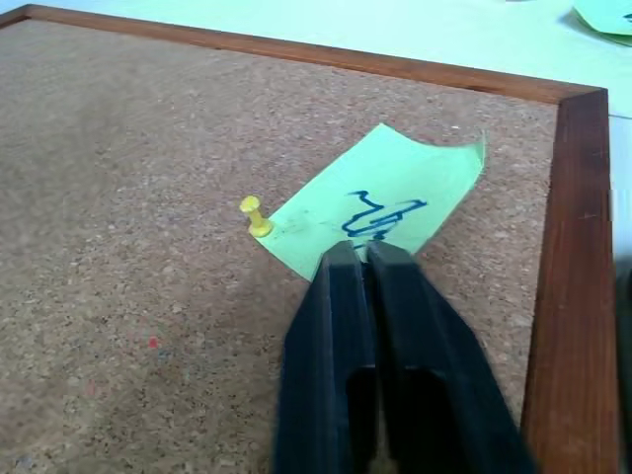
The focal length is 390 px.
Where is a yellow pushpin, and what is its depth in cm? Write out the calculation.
Pixel: (260, 227)
Edge pixels: (244, 199), (264, 235)
Apparent size = √((264 - 244)² + (235 - 199)²) = 41 px
Physical size ≈ 1.4 cm
Distance = focal length · physical size / apparent size = 390 · 1.4 / 41 = 13.3 cm
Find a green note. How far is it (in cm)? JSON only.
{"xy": [393, 188], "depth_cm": 14.3}
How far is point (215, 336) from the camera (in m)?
0.106
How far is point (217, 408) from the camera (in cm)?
9.3
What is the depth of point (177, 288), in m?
0.117
